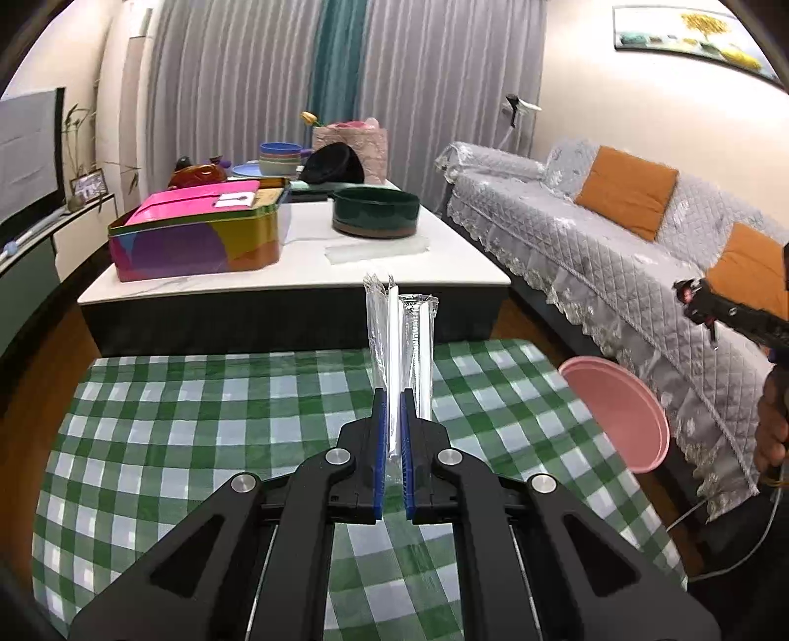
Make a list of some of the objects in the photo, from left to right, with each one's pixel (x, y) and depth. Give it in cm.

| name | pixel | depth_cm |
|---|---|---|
| pink pouch | [218, 197] | 33.4 |
| colorful rectangular tin box | [237, 226] | 28.9 |
| blue bowl | [274, 148] | 66.4 |
| black cap | [337, 161] | 63.1 |
| dark green round bowl | [367, 212] | 42.0 |
| pink plastic basin | [623, 406] | 45.0 |
| orange cushion | [634, 193] | 97.9 |

